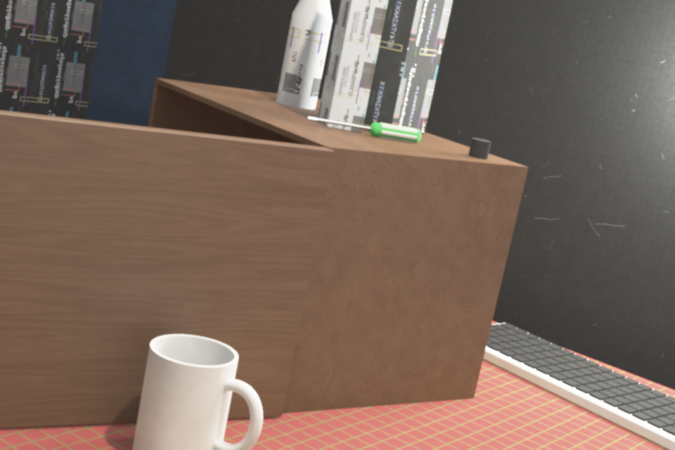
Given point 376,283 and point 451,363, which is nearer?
point 376,283

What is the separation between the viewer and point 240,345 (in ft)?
3.142

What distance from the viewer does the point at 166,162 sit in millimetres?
873

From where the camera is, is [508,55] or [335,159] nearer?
[335,159]

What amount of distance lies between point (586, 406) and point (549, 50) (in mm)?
546

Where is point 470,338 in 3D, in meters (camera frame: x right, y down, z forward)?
(0.142, 0.121, 1.133)

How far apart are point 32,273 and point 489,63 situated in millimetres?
902

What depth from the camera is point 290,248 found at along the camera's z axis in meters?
0.956

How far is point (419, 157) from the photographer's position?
40.25 inches

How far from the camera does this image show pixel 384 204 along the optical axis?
101.5 cm

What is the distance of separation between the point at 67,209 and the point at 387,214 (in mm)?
316

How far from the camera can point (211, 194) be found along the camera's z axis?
0.902 metres

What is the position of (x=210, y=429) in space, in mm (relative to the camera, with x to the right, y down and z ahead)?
(-102, 164, 855)

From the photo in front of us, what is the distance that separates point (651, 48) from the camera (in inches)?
55.85

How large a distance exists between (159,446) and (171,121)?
521mm

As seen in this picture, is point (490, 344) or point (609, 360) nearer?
point (490, 344)

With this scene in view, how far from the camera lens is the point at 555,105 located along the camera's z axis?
150.5 centimetres
